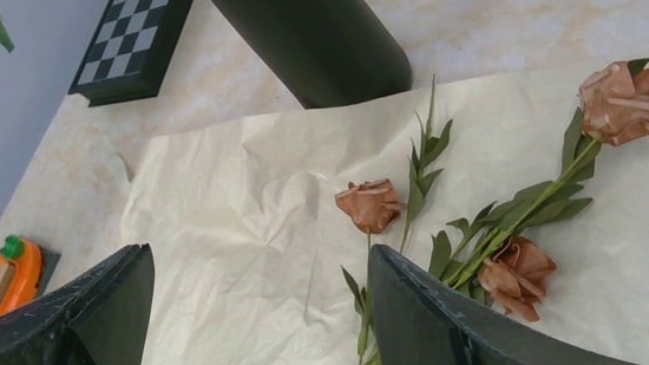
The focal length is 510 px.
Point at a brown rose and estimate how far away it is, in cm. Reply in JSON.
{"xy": [629, 104], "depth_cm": 26.2}
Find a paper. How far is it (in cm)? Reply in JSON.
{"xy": [250, 345], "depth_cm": 42.4}
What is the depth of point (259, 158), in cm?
45.7
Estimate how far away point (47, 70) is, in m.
0.869
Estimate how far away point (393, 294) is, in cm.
12.0
